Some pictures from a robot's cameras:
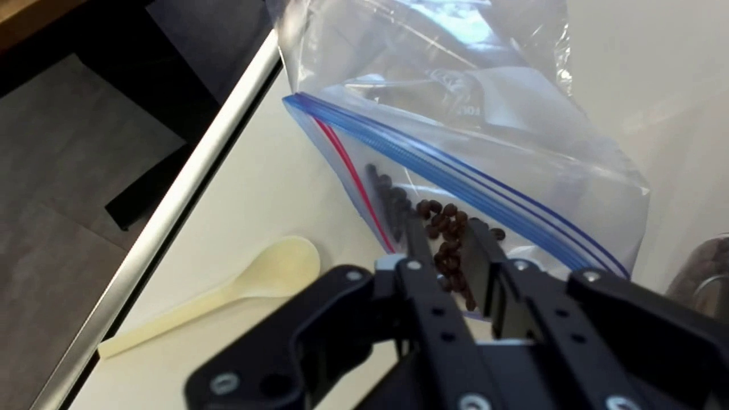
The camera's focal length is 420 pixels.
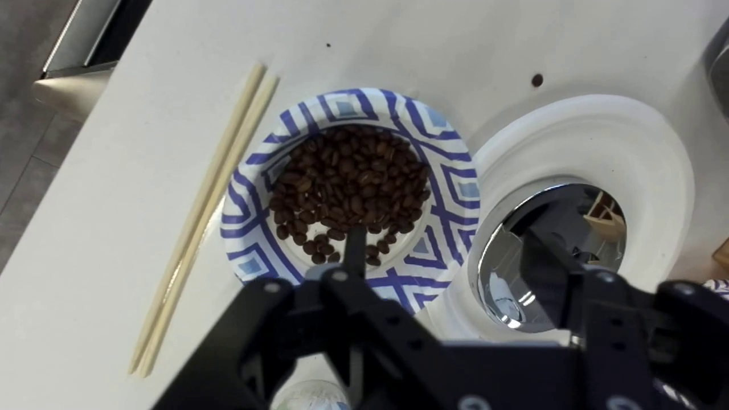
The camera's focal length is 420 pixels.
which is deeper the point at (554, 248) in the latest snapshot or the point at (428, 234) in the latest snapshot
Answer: The point at (428, 234) in the latest snapshot sits farther back.
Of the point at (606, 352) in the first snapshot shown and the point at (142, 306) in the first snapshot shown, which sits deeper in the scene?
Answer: Probably the point at (142, 306) in the first snapshot shown.
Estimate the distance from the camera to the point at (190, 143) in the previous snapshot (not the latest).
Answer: It's about 86.0 centimetres away.
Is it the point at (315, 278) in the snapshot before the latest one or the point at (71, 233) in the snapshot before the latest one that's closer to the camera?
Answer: Closer: the point at (315, 278) in the snapshot before the latest one
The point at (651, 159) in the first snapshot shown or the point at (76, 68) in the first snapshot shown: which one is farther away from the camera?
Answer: The point at (76, 68) in the first snapshot shown is the more distant one.
